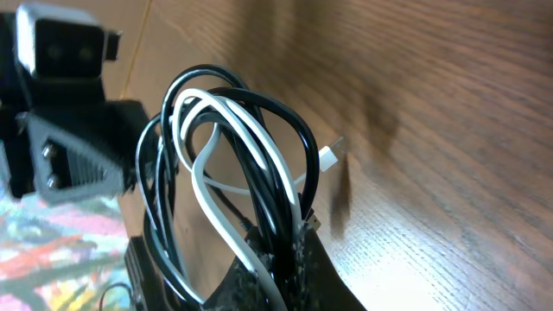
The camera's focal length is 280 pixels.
I want to know how far the spot at pixel (260, 274) is from the camera. (Unit: millimeters) No need to be exact. Format: JSON
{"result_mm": 73}
From the viewpoint of this shot, is the spot at pixel (471, 146) under 300 millimetres away? Format: JSON
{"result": true}
Please tell me the depth of the spot at pixel (436, 91) as seen from the camera. (Unit: millimeters) No need to be exact. Format: JSON
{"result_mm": 194}
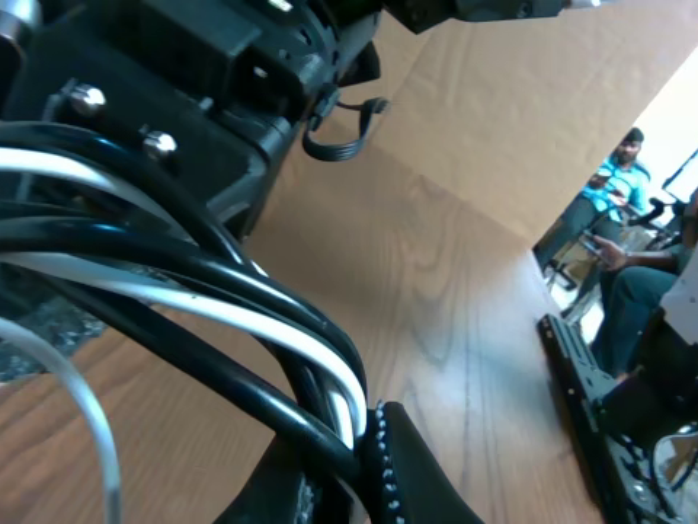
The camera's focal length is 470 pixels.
I want to know how far the spot at pixel (466, 470) is from the camera. (Unit: millimeters) No need to be exact. Format: JSON
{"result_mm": 358}
From the viewpoint of this shot, is the spot at pixel (266, 322) under 30 millimetres away? Format: JSON
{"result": false}
Please tell me the depth of the spot at pixel (642, 270) as seen from the camera. (Unit: millimeters) No need to be exact. Format: JSON
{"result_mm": 1690}
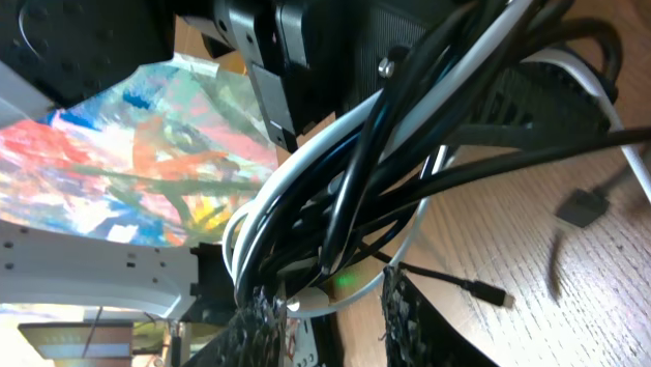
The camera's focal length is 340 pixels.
I want to know how far the spot at pixel (116, 21) is from the camera. (Unit: millimeters) No need to be exact. Format: JSON
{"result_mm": 143}
From the viewpoint of this shot, is the spot at pixel (29, 293) under 550 millimetres away? Format: JSON
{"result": true}
Please tell me the depth of the spot at pixel (64, 15) as seen from the camera. (Unit: millimeters) No need to be exact. Format: JSON
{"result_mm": 136}
